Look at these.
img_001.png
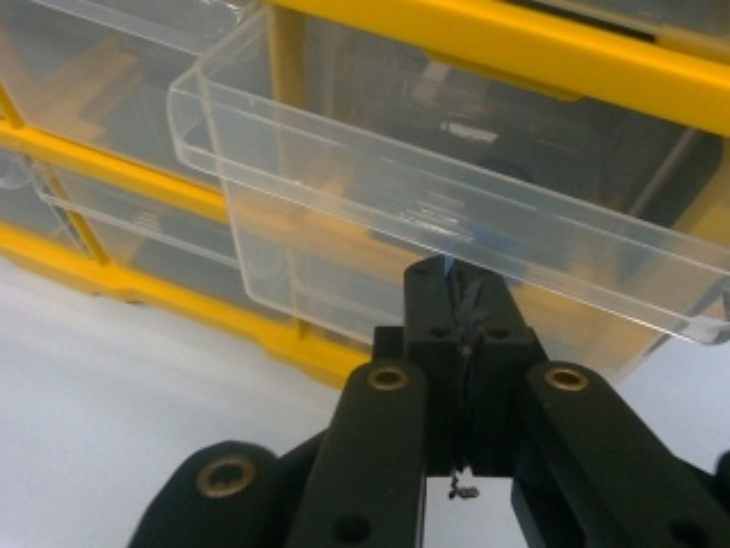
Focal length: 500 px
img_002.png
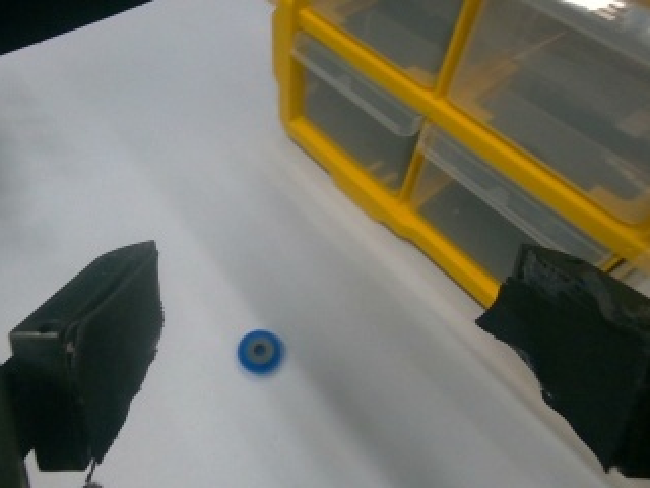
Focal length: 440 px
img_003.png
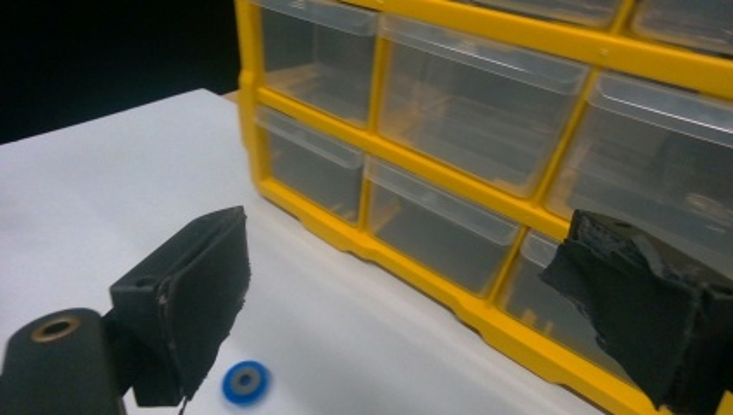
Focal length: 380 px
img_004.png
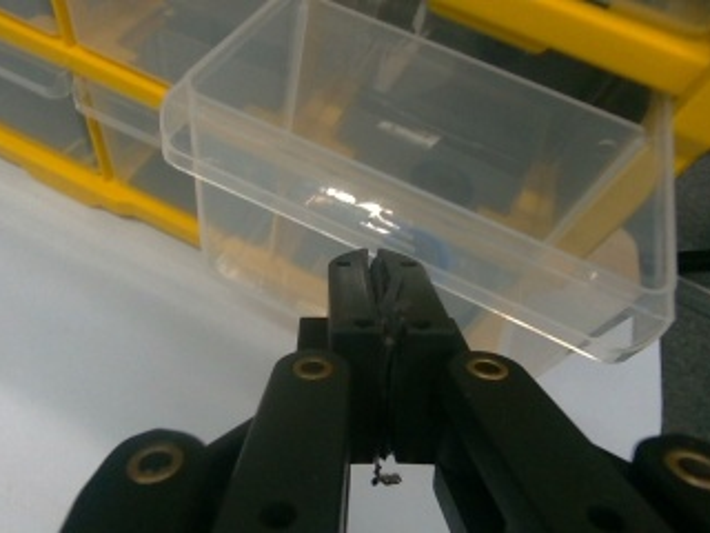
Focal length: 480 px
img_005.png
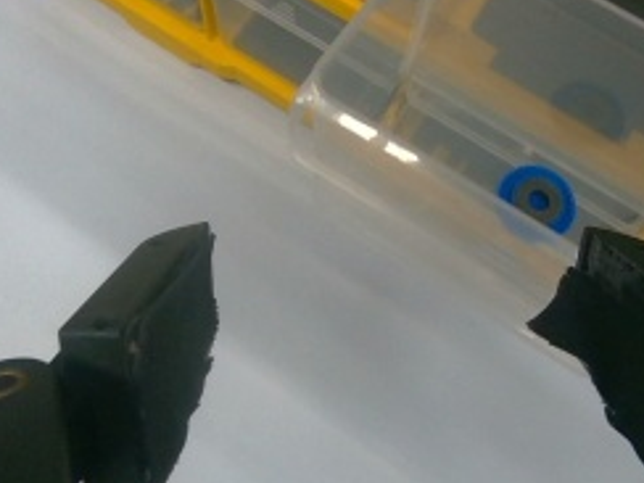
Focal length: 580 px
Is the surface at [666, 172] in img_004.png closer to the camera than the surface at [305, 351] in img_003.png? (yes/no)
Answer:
yes
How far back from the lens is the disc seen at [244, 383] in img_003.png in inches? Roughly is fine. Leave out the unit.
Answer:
10
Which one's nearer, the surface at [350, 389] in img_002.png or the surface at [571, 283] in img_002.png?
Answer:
surface at [571, 283] in img_002.png
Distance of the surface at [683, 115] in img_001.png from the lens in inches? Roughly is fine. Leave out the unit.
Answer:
4
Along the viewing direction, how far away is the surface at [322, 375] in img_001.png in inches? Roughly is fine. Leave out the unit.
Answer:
11
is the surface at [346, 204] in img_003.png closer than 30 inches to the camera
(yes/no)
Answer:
yes
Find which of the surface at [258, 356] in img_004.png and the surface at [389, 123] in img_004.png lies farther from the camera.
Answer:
surface at [258, 356] in img_004.png
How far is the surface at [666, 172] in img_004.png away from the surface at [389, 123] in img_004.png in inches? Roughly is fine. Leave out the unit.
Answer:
4
